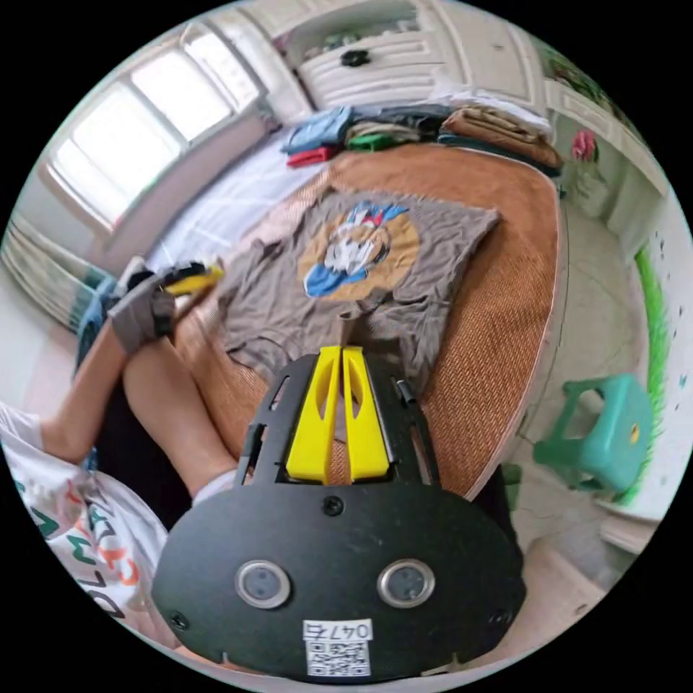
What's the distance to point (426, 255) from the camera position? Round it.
Approx. 0.25 meters
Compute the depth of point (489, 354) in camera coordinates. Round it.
Approx. 0.19 meters
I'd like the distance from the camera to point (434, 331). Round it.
Approx. 0.20 meters
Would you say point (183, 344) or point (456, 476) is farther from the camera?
Point (183, 344)
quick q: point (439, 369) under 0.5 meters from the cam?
Yep
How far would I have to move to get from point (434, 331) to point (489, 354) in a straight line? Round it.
Approx. 0.07 meters
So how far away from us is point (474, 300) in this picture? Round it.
Approx. 0.21 meters
